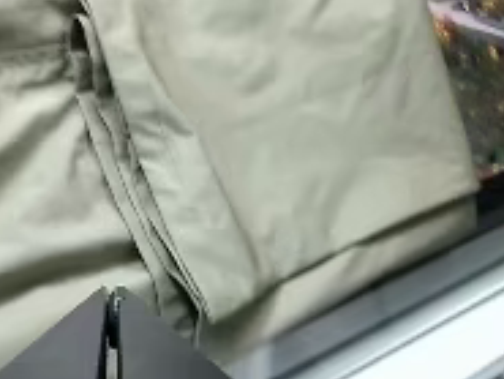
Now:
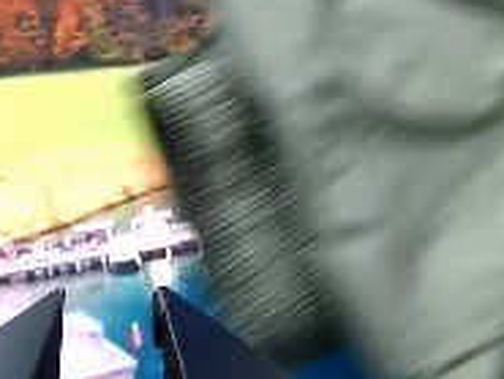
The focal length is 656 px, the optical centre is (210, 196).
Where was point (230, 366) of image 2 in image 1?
on the gripper
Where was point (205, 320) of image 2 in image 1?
on the gripper
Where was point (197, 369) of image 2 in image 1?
on the gripper
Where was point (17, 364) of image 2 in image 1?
on the gripper
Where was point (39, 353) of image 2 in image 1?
on the gripper
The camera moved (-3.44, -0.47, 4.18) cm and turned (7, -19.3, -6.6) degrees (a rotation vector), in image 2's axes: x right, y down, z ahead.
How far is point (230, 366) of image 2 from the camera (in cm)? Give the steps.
Match in image 1: it moves with the camera, so can't triangulate
Depth ≈ 11.6 cm
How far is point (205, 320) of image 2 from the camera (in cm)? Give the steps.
Match in image 1: it moves with the camera, so can't triangulate
Depth ≈ 13.9 cm
